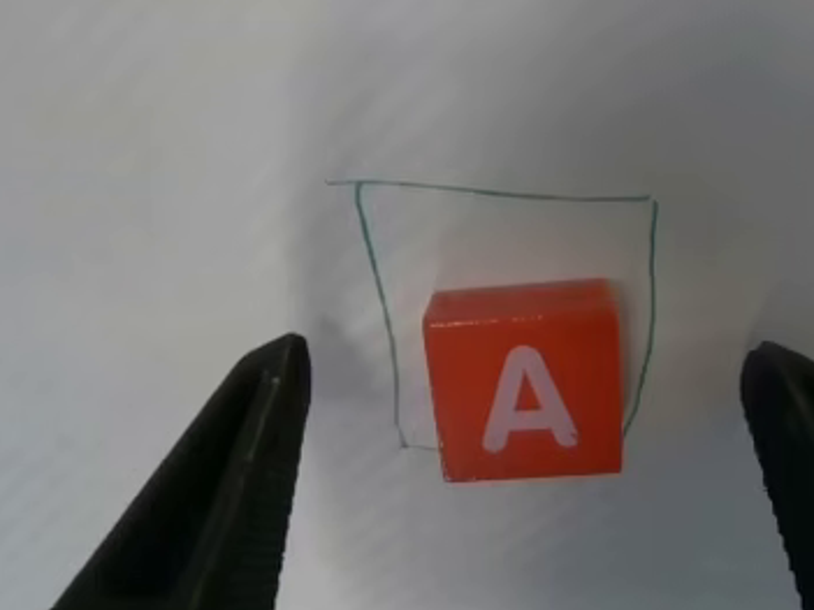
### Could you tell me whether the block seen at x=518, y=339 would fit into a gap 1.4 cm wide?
no

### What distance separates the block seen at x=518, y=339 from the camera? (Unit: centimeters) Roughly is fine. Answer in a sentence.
Relative to the camera, the block seen at x=518, y=339 sits at a depth of 11 cm.

